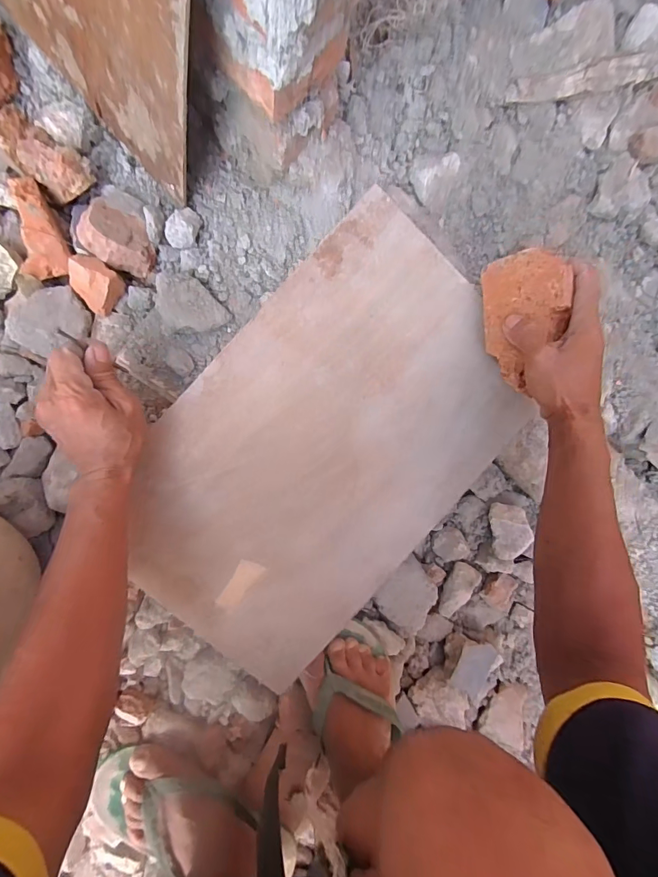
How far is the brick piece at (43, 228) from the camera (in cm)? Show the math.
Opposite edges: (28, 176), (44, 280)
Actual size ≈ 10.9 cm
Size in pixels = √((44 − 28)² + (280 − 176)²) = 105 px
Focal length ≈ 410 px
Distance from the camera = focal length × actual size ÷ size in pixels = 410 × 10.9 ÷ 105 = 42.6 cm
